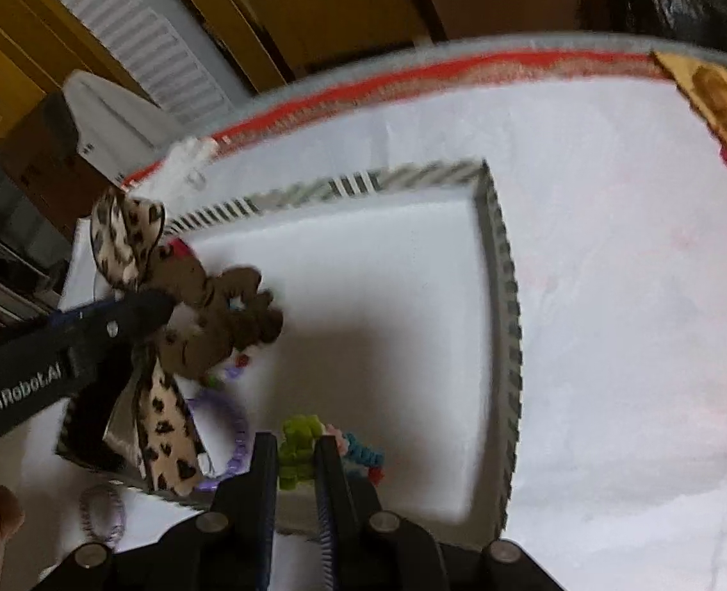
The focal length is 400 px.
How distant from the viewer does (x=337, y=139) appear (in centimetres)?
36.4

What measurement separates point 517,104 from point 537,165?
0.09 metres

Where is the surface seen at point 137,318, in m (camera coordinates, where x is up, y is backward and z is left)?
(-0.008, -0.143, 0.093)

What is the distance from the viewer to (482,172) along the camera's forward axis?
24.3 centimetres

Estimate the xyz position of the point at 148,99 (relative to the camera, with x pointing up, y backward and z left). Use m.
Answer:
(0.580, -0.886, 0.566)

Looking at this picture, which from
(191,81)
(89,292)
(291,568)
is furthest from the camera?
(191,81)

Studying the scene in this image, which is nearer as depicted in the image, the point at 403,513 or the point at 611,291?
the point at 403,513

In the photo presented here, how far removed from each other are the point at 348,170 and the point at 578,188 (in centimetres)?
19.1

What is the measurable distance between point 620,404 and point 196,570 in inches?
8.35

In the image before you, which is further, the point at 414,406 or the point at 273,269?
the point at 273,269

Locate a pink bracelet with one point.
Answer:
(102,509)

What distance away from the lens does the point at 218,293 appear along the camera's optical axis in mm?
175

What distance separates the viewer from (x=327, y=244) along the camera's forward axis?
289 millimetres

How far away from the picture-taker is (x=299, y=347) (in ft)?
0.82

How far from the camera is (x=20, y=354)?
0.07m

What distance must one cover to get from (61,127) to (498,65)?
0.97m

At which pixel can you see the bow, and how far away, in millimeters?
(163,420), 153 millimeters

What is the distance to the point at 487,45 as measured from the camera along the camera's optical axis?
15.35 inches

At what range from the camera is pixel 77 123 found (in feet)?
2.36
